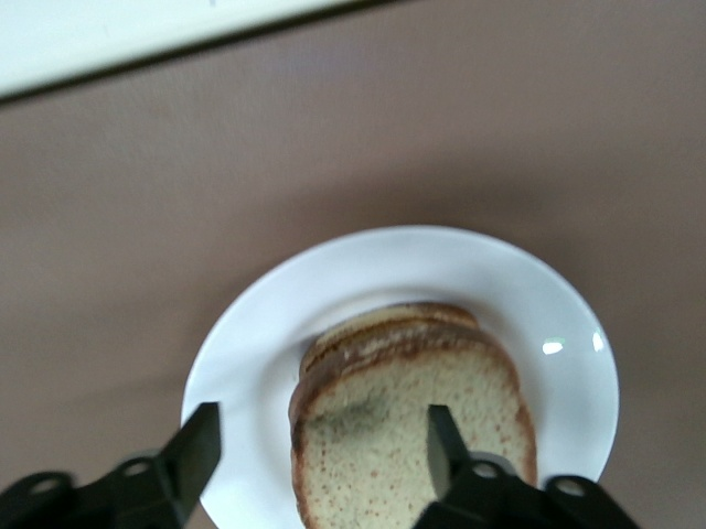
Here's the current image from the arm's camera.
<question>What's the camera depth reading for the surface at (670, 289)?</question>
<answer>239 millimeters</answer>
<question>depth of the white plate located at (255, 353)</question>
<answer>208 millimeters</answer>
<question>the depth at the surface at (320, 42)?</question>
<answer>195 millimeters</answer>
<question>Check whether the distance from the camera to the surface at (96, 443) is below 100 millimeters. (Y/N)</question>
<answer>N</answer>
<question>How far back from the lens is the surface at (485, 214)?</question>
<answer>222 millimeters</answer>
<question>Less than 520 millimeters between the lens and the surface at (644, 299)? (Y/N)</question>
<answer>Y</answer>
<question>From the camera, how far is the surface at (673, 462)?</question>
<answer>273 millimeters</answer>
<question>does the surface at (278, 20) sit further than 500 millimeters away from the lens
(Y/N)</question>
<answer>N</answer>
